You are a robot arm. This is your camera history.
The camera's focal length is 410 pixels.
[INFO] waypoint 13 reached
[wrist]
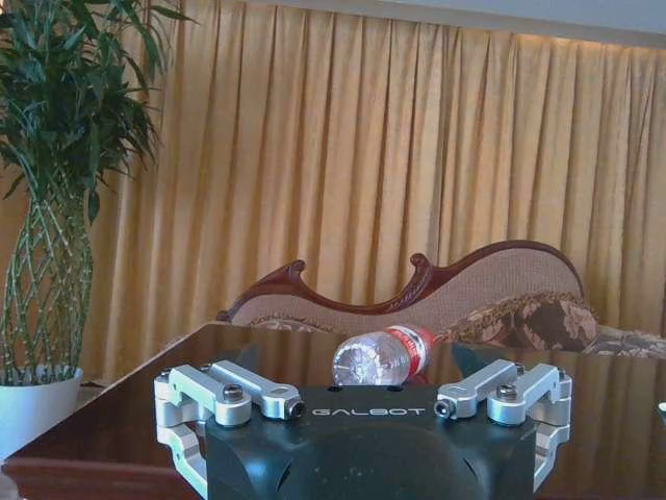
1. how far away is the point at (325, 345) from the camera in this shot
About 0.59 metres
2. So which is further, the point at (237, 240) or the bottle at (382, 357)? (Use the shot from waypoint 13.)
The point at (237, 240)
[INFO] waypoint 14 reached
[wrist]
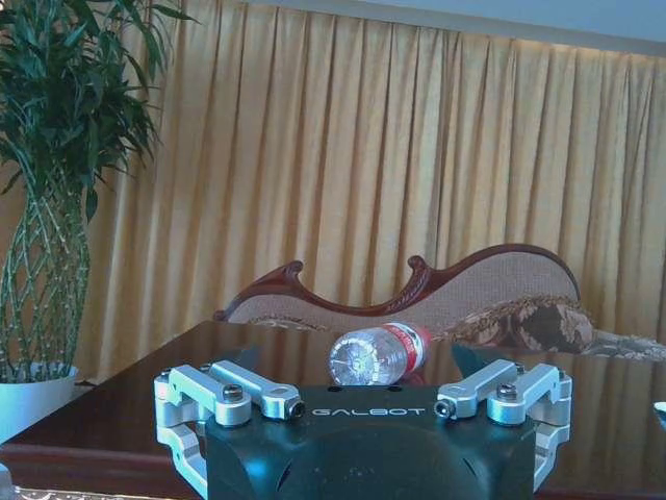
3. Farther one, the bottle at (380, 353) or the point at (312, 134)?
The point at (312, 134)
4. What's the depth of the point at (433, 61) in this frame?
About 2.41 metres
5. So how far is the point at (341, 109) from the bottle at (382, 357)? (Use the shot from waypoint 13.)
About 2.23 metres
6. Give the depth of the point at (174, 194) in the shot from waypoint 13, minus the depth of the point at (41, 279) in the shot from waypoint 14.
0.65 metres
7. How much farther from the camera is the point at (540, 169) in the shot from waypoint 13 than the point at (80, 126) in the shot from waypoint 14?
0.94 metres
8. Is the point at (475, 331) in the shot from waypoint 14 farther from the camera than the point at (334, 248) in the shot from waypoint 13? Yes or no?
No
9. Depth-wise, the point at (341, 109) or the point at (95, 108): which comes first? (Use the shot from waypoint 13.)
The point at (95, 108)
